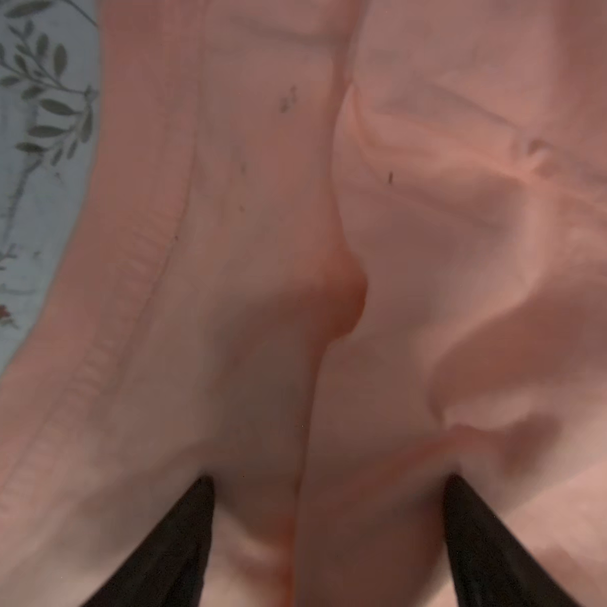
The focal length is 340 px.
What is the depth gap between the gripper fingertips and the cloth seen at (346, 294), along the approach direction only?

About 2.8 cm

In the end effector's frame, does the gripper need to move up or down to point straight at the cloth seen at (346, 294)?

Up

